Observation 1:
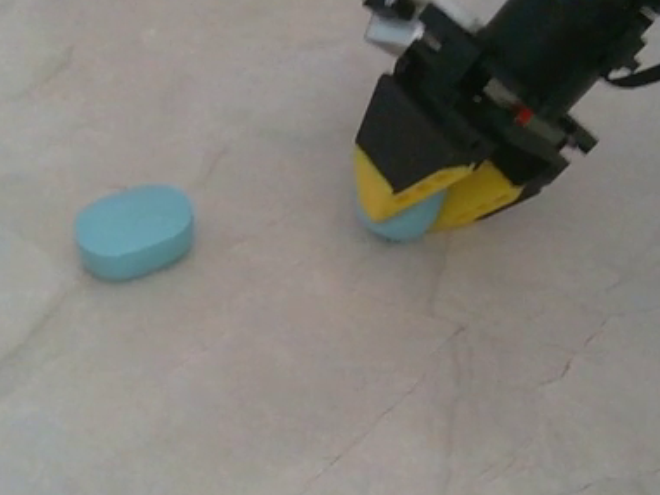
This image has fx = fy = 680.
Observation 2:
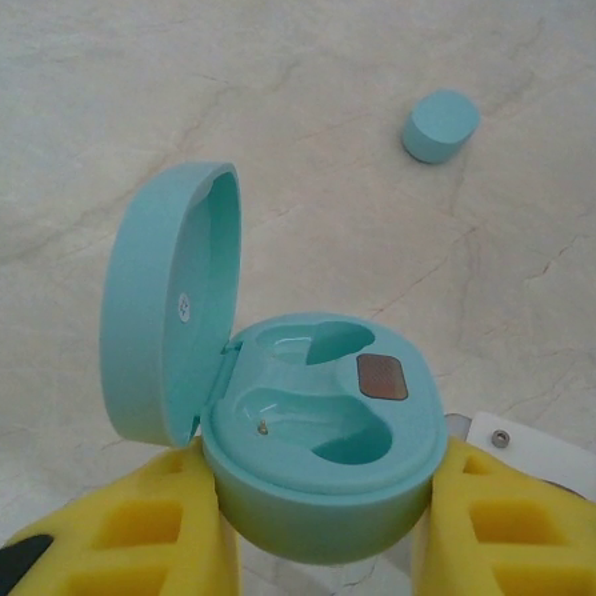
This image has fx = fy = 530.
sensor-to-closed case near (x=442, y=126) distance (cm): 34.7
